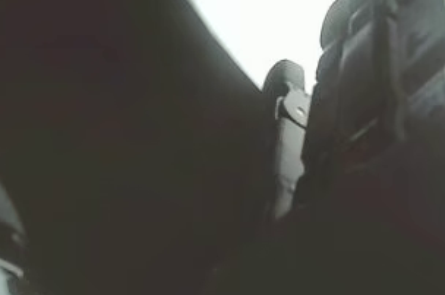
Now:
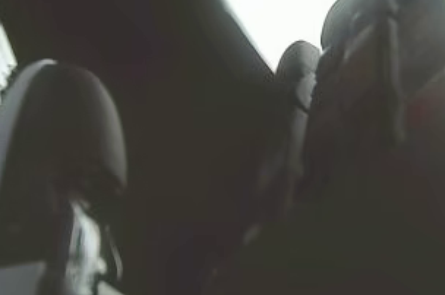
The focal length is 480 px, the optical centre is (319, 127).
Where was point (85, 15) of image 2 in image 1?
[59, 43]
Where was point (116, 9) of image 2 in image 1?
[92, 35]
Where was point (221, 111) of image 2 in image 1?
[212, 140]
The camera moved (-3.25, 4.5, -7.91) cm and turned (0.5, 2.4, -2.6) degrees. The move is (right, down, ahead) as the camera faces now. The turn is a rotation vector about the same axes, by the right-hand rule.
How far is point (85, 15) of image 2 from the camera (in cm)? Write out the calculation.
Match in image 1: (59, 43)
Lens distortion: small
Without the rotation = (59, 43) rotated by (-0.5, -2.4, 2.6) degrees = (37, 33)
Parallax in x = 37 - 85 = -48 px
Pixels from centre = 37 - 319 = -282 px
Depth = (focal length * move right - pixels from centre * move ahead) / parallax = (480 * (-3.25) - (-282) * (-7.91)) / (-48) = (-1560 - 2230.62) / (-48) = -3790.62 / (-48) = 79.0 cm
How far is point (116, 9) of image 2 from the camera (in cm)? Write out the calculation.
Match in image 1: (92, 35)
Lens distortion: small
Without the rotation = (92, 35) rotated by (-0.5, -2.4, 2.6) degrees = (72, 27)
Parallax in x = 72 - 116 = -44 px
Pixels from centre = 72 - 319 = -247 px
Depth = (focal length * move right - pixels from centre * move ahead) / parallax = (480 * (-3.25) - (-247) * (-7.91)) / (-44) = (-1560 - 1953.77) / (-44) = -3513.77 / (-44) = 79.9 cm
